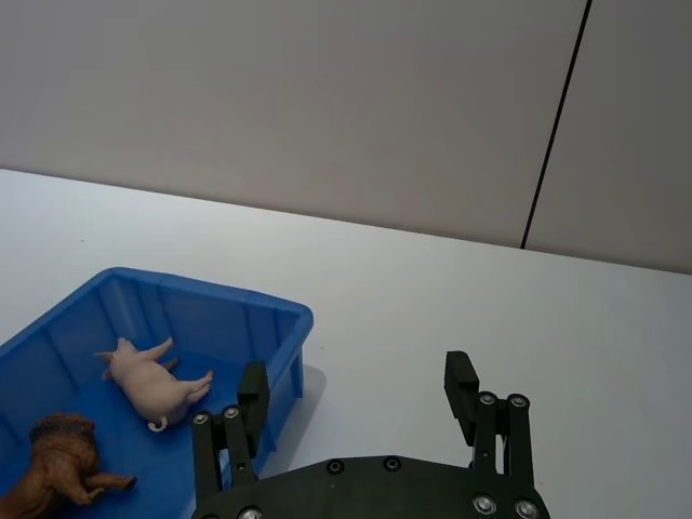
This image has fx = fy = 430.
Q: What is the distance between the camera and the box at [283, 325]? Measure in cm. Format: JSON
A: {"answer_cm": 30.2}
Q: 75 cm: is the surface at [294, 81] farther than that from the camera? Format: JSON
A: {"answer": false}
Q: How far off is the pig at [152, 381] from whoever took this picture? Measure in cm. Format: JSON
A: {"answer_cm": 29.3}
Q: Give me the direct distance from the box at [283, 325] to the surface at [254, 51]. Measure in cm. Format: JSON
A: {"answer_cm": 31.0}
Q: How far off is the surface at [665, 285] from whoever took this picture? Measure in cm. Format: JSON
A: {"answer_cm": 41.4}
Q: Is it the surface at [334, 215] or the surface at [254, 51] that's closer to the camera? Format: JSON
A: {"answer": "surface at [254, 51]"}
